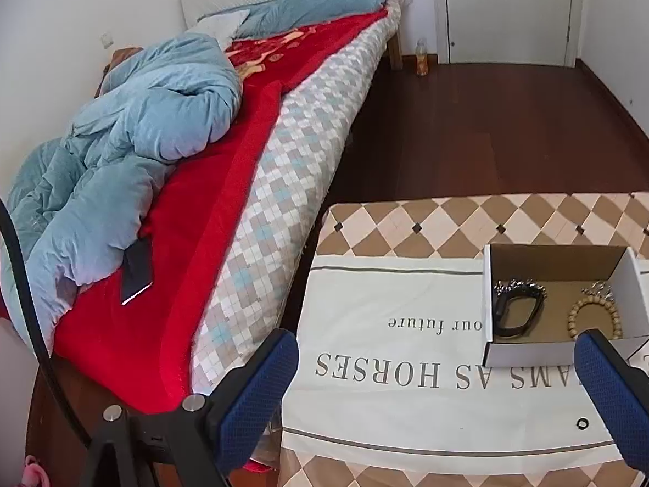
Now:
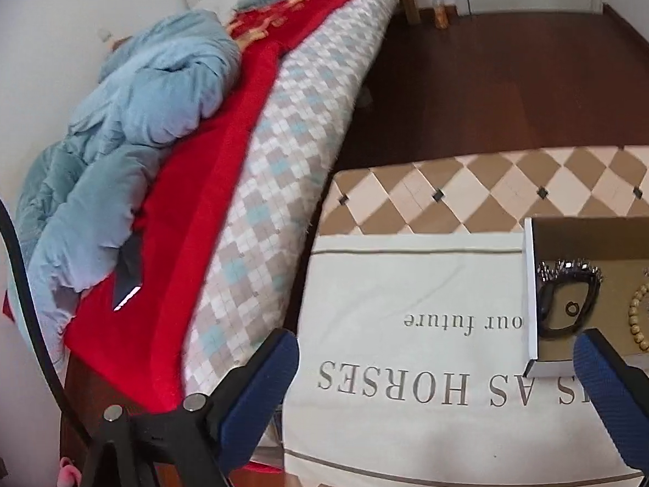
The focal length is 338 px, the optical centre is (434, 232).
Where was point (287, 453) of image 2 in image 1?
[285, 431]
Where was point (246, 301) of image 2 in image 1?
[250, 305]
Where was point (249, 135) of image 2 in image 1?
[255, 164]
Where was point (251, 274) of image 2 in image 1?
[255, 283]
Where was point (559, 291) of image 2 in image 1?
[512, 303]
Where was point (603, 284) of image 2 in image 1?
[547, 298]
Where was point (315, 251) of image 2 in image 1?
[313, 267]
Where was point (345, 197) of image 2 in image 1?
[340, 225]
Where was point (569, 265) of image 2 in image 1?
[520, 283]
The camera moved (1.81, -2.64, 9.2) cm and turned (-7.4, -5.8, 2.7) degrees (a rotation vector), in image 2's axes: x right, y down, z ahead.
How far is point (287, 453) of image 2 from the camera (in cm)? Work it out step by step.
Match in image 1: (285, 431)
Lens distortion: too large to triangulate
Depth ≈ 24.9 cm
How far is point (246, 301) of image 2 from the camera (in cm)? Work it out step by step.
Match in image 1: (250, 305)
Lens distortion: too large to triangulate
Depth ≈ 35.4 cm
